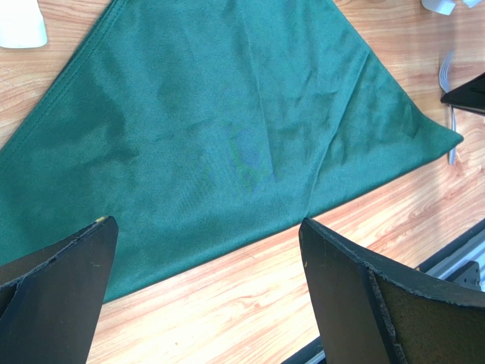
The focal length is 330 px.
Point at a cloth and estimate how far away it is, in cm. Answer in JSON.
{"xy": [223, 118], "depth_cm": 29.0}
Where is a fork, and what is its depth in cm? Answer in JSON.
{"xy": [443, 75], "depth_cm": 47.3}
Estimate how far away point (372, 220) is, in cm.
40.4
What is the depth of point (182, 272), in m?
0.278
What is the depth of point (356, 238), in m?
0.391
